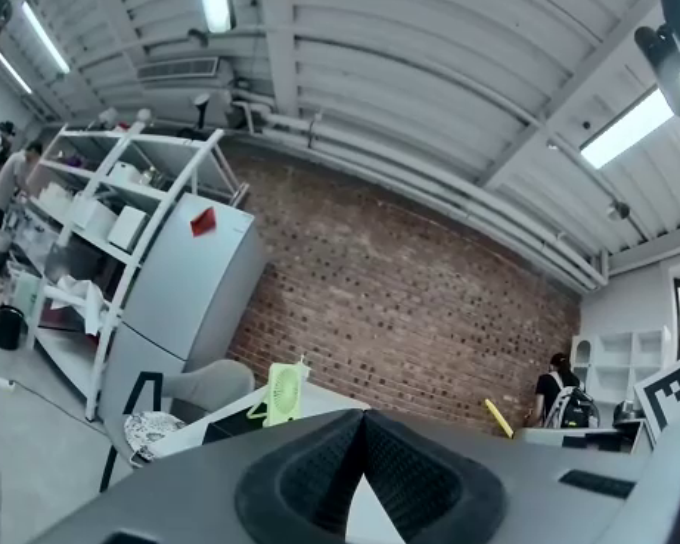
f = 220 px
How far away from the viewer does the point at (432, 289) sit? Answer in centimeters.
179.9 centimeters.
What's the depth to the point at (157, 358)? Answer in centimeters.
95.2 centimeters.
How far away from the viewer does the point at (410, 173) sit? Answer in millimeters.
1780 millimeters.
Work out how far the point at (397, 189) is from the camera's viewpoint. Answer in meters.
2.057 meters.
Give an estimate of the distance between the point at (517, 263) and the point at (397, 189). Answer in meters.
1.479 meters.
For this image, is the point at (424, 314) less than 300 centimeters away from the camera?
Yes.
